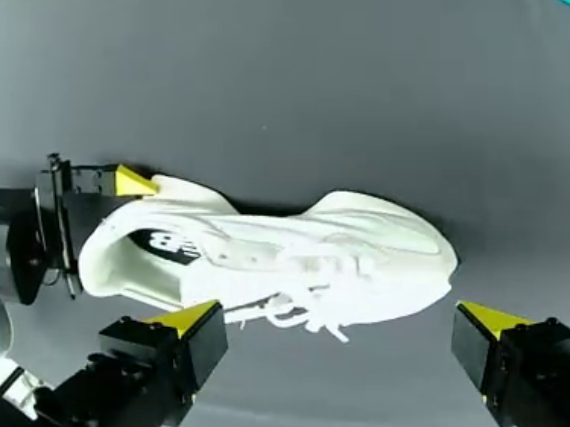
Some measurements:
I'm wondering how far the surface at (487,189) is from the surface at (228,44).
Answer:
Approx. 10.6 inches.
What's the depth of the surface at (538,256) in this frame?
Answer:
Approx. 10.5 inches.
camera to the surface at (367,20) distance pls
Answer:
Approx. 8.9 inches.
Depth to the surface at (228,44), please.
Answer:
Approx. 9.7 inches.
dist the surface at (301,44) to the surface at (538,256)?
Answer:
Approx. 12.9 inches.
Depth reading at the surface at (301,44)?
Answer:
Approx. 9.4 inches.
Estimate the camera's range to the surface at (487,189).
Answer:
Approx. 10.0 inches.
